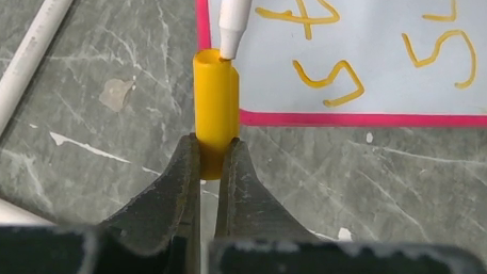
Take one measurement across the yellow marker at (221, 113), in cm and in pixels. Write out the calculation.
True span ≈ 1.3 cm
Edges: (195, 115), (238, 113)
Apparent span = sqrt((238 - 195)^2 + (115 - 113)^2) = 43 px
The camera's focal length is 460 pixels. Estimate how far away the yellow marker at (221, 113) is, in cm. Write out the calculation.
Distance = focal length * true span / apparent span = 460 * 1.3 / 43 = 13.9 cm
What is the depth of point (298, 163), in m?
0.375
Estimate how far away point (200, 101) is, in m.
0.133
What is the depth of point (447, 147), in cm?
34.5
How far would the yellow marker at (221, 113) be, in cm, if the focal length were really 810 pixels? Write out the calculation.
Distance = focal length * true span / apparent span = 810 * 1.3 / 43 = 24.5 cm
